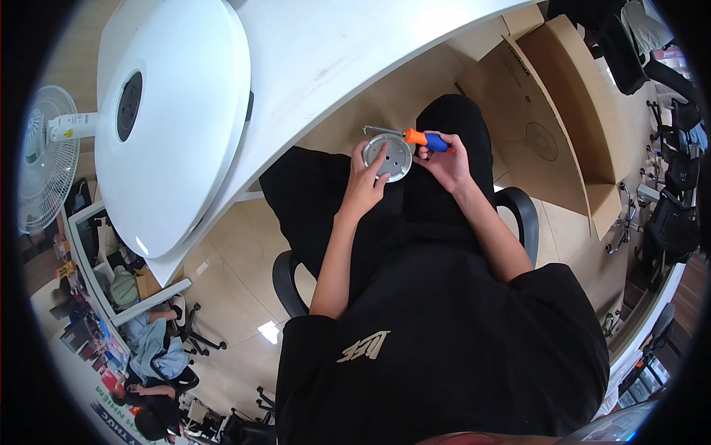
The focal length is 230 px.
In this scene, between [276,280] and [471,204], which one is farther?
[276,280]

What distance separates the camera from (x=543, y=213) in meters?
0.90

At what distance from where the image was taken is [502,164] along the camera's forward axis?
864 mm

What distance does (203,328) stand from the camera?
1188 mm

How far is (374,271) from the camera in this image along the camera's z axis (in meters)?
0.43

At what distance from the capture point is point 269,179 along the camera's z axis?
52.7cm

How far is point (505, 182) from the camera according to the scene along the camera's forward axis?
2.969 feet

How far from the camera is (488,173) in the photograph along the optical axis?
0.48 m

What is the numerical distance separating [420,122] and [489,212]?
0.961 ft

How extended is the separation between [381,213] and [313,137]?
52.2 centimetres

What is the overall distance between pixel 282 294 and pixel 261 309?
0.91m

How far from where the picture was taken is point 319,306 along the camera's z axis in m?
0.40

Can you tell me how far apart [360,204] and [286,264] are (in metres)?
0.21

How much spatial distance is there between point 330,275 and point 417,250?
0.18 m

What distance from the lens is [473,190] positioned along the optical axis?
16.41 inches

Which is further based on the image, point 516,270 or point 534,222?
point 534,222

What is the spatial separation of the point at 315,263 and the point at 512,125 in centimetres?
76.5

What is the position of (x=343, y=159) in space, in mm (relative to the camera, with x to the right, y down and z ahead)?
(-63, -125, 599)

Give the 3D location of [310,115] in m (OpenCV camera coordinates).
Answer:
(-0.054, -0.087, 0.202)

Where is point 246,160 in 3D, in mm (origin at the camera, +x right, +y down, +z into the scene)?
(-127, -49, 213)
